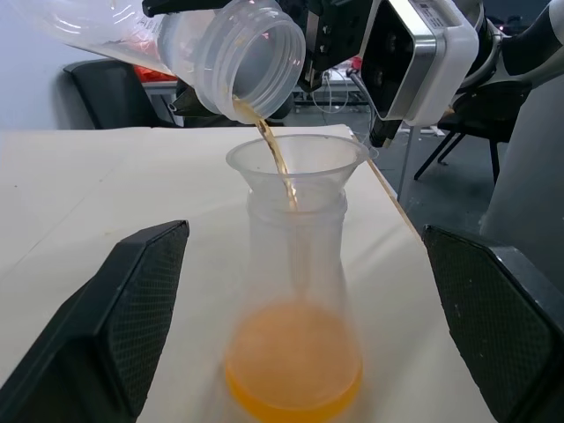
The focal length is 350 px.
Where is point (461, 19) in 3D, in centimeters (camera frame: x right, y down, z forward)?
(6.5, -7.0, 12.4)

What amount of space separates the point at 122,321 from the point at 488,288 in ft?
0.23

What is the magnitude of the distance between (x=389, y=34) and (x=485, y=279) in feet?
0.35

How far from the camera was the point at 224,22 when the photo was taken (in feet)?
0.45

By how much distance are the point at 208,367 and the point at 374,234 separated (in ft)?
0.65

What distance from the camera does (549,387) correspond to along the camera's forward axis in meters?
0.06

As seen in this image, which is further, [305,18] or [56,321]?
[305,18]

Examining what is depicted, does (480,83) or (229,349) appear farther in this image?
(480,83)

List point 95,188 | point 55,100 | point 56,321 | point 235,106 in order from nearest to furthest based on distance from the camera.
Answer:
1. point 56,321
2. point 235,106
3. point 95,188
4. point 55,100

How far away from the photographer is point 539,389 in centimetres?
5.9

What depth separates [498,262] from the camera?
0.07 metres

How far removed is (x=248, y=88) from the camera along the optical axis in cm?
15.4

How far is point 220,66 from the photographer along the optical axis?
0.464 ft

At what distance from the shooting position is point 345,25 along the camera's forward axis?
0.479 ft

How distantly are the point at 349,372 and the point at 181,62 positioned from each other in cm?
18.5

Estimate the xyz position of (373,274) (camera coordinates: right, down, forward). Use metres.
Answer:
(0.074, 0.051, 0.279)

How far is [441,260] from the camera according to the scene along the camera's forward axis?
9.1cm

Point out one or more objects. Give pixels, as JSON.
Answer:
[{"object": "funnel", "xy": [295, 163]}, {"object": "orange liquid", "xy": [293, 370]}, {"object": "bottle", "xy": [293, 336]}]
